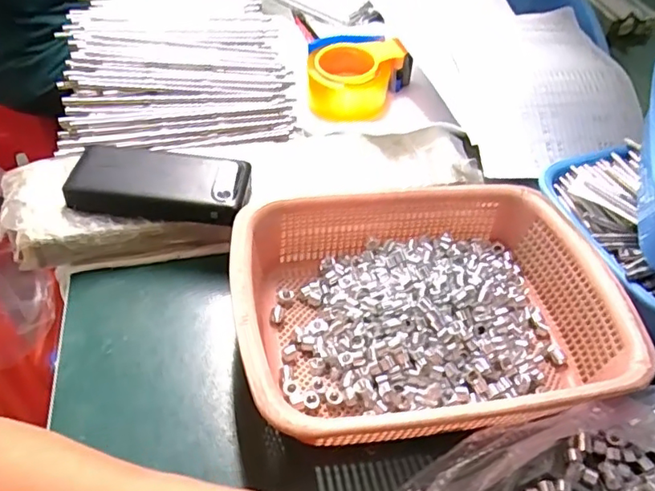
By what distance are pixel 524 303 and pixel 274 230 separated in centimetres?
23.2

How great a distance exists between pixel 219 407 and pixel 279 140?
29.5cm

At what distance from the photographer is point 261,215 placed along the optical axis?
0.463 meters

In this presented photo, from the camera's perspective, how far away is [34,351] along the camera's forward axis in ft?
3.365

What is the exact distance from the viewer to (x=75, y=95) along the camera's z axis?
0.573 m

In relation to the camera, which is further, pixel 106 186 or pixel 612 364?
pixel 106 186

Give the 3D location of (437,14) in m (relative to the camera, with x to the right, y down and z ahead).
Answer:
(0.159, -0.334, 0.799)

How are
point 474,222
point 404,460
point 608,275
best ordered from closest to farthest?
point 404,460 → point 608,275 → point 474,222

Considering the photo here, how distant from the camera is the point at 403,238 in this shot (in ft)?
1.698

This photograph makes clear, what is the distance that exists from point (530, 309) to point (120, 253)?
36.9 cm

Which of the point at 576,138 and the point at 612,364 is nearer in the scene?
the point at 612,364

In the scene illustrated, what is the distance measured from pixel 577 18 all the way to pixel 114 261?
68.6 centimetres

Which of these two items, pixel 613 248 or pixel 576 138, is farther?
pixel 576 138

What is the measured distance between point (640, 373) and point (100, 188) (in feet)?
1.449

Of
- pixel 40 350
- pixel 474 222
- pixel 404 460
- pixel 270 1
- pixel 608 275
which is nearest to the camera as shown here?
pixel 404 460

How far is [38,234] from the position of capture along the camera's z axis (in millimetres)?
456

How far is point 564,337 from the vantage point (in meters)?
0.469

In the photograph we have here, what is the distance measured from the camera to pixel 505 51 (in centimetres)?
69.1

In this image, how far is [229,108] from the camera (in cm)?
59.6

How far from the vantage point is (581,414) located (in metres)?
0.399

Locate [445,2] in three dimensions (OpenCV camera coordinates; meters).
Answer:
(0.168, -0.348, 0.791)

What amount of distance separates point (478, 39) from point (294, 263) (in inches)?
16.75

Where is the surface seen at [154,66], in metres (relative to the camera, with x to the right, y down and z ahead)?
(-0.189, -0.196, 0.604)
